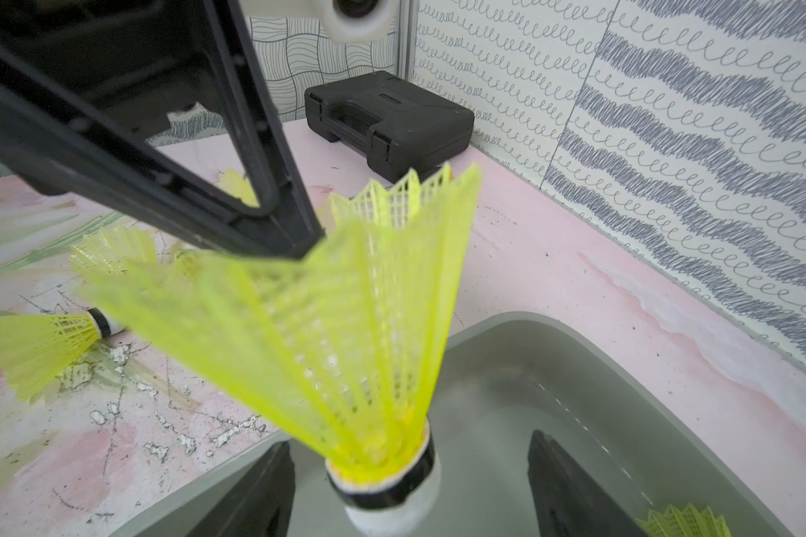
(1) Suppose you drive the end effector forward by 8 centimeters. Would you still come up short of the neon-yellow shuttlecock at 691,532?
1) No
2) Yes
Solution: 1) No
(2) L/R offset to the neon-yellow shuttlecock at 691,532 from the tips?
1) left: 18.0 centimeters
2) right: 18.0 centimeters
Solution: 2) right: 18.0 centimeters
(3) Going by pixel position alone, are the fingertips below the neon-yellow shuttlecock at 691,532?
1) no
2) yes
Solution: 1) no
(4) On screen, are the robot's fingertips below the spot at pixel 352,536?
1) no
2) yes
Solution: 1) no
